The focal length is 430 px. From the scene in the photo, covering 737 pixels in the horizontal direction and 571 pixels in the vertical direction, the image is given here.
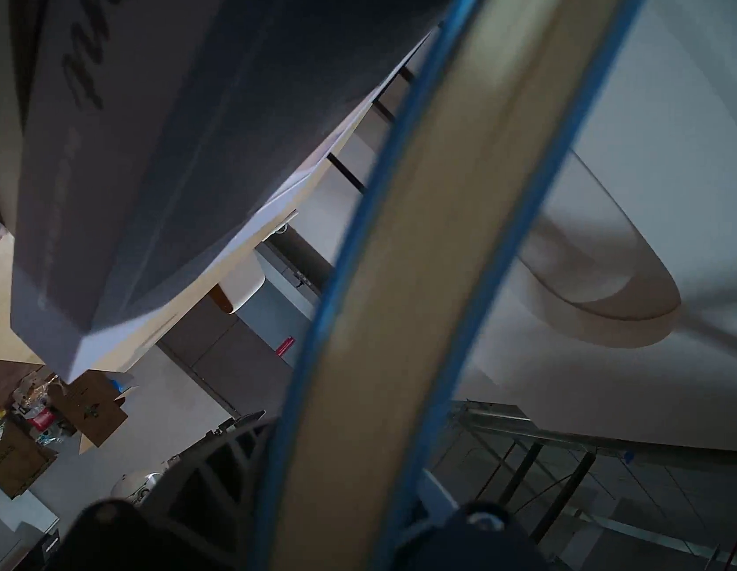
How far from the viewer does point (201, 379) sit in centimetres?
402.9

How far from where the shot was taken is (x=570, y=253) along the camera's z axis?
2088 millimetres

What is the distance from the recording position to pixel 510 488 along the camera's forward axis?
13.003ft

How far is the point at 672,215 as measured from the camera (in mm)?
1396

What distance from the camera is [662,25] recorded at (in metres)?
1.01

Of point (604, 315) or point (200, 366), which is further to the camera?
point (200, 366)

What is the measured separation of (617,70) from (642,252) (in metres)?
0.91

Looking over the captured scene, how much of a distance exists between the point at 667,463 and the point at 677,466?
65mm

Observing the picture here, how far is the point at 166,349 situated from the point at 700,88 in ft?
13.94

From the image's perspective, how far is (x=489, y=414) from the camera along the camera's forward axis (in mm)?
4055

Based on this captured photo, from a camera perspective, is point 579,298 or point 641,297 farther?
point 579,298

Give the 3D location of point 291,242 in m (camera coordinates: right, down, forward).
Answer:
(-0.713, -0.425, 4.046)

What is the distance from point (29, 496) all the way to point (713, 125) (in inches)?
195.58

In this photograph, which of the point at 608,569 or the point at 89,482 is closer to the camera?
the point at 89,482

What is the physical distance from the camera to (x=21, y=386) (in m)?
2.62

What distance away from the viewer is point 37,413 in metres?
2.82

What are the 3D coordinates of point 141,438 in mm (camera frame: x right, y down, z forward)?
(-2174, 1482, 3749)

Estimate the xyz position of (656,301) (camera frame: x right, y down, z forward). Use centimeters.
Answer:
(132.5, 6.2, 194.8)

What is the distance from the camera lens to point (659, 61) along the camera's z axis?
1086 millimetres

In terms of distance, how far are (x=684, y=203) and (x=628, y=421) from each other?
5.218 ft

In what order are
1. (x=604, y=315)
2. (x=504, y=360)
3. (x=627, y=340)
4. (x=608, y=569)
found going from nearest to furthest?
(x=627, y=340) < (x=604, y=315) < (x=504, y=360) < (x=608, y=569)

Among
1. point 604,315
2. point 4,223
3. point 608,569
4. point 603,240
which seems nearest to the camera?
point 4,223

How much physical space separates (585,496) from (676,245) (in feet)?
13.90
